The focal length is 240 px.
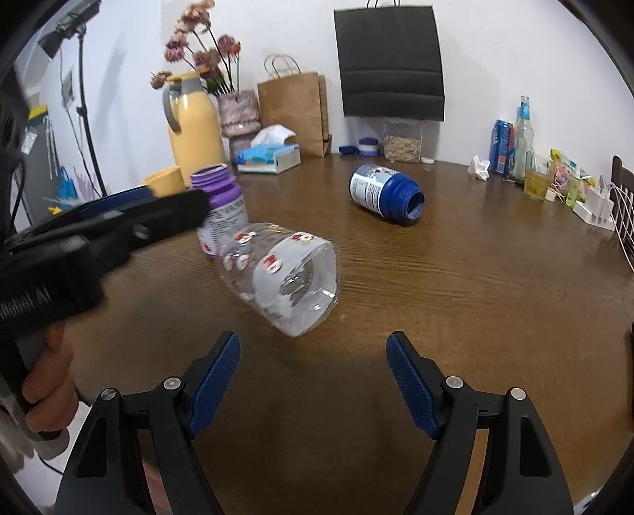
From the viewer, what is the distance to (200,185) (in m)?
0.220

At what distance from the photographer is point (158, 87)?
0.528m

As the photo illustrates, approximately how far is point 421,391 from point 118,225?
11.8cm

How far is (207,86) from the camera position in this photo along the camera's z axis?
54.2cm

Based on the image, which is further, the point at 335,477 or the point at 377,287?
the point at 377,287

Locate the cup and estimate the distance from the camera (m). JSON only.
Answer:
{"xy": [285, 277], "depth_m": 0.140}

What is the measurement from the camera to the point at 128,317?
203 millimetres

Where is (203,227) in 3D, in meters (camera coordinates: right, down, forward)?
(-0.118, -0.045, 0.241)

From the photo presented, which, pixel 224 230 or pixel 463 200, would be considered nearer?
pixel 224 230

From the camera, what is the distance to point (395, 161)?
57.7cm

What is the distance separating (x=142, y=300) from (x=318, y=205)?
10.96 inches

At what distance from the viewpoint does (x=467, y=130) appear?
52.2 centimetres

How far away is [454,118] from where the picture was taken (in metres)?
0.516

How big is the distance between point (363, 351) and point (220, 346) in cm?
10.3

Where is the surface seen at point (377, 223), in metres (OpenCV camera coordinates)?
(0.083, -0.059, 0.305)

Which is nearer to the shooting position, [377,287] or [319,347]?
[319,347]

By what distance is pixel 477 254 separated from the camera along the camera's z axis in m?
0.237

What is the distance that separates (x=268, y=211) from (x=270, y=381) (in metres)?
0.274
